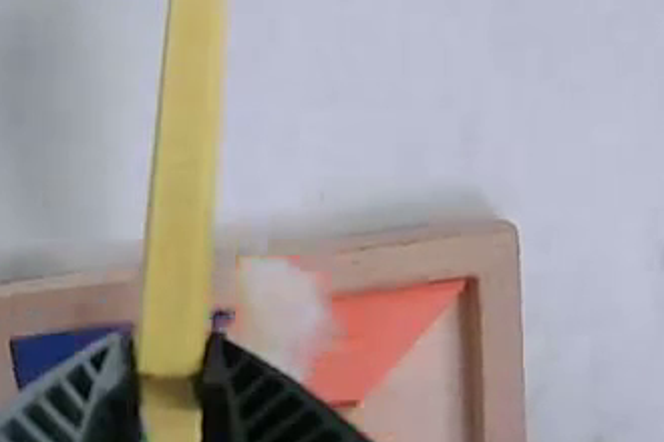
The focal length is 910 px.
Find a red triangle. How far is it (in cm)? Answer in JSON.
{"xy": [379, 322], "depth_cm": 20.4}
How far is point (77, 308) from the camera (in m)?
0.200
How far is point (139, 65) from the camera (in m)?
0.193
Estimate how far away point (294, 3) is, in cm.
19.2
